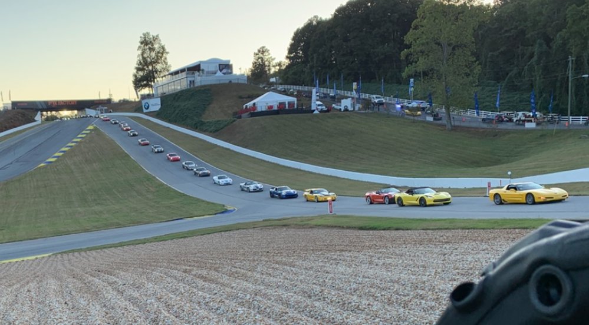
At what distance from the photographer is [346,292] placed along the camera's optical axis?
10.0m

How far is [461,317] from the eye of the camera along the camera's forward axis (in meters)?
2.48

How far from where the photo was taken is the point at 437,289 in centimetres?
932

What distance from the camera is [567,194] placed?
2661 cm

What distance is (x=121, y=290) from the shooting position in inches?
498

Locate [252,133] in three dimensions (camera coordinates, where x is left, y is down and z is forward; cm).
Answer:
(628, -423, 7794)

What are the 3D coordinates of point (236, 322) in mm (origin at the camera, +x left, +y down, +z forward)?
(999, 2777, 9102)

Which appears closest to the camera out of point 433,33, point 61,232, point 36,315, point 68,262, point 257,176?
point 36,315

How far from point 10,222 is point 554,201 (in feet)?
120

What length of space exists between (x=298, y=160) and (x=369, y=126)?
1858cm

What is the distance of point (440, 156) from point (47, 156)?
54.4 m

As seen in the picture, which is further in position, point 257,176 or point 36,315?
point 257,176

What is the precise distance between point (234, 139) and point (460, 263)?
6863cm

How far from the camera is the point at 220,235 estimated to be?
77.7ft

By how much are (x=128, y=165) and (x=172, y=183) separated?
47.1ft

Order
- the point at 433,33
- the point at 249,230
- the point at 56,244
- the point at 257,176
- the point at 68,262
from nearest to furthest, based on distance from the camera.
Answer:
1. the point at 68,262
2. the point at 249,230
3. the point at 56,244
4. the point at 257,176
5. the point at 433,33

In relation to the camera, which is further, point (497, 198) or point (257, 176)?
point (257, 176)

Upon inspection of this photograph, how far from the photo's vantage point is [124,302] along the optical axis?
11.4 meters

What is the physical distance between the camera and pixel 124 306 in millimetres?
11070

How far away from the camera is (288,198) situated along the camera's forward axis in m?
42.2

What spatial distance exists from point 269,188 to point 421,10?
37.6 metres

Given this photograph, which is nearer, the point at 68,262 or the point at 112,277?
the point at 112,277

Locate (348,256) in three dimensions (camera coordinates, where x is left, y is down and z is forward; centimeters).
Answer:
(-141, 245, 1370)
